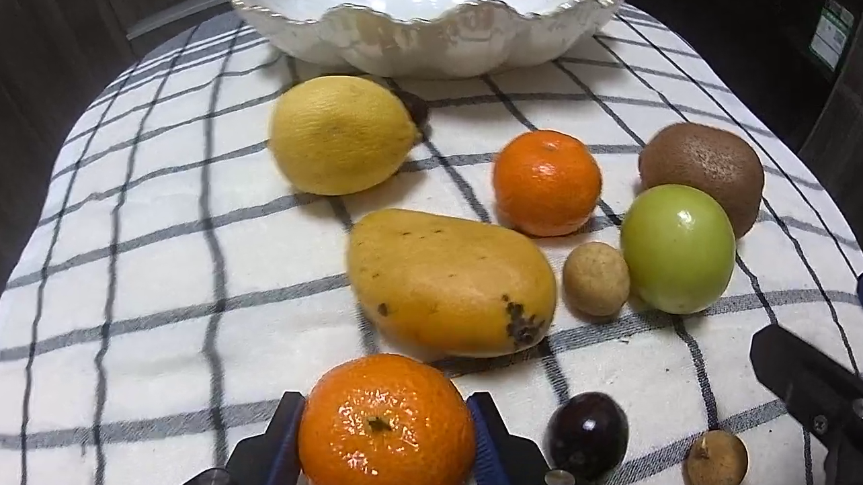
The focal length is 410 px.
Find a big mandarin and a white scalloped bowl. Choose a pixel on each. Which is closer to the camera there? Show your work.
Big mandarin: at (384, 439), depth ≈ 8.9 cm
White scalloped bowl: at (377, 27), depth ≈ 16.9 cm
Compare the depths: 8.9 < 16.9
Closer to the camera: big mandarin
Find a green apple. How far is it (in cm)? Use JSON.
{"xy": [679, 251], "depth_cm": 11.3}
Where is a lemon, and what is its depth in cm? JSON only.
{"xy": [340, 136], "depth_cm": 15.2}
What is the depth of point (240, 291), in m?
0.17
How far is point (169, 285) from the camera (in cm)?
17.3
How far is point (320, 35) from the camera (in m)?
0.19
